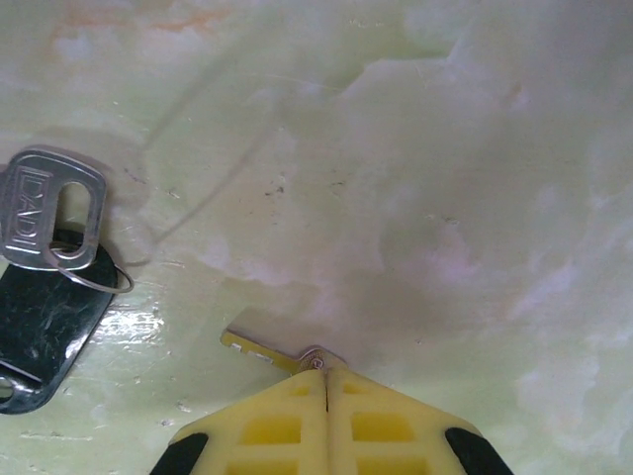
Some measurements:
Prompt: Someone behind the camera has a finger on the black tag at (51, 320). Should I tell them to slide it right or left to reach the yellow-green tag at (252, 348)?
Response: right

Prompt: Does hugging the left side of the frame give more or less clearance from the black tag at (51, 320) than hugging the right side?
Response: less

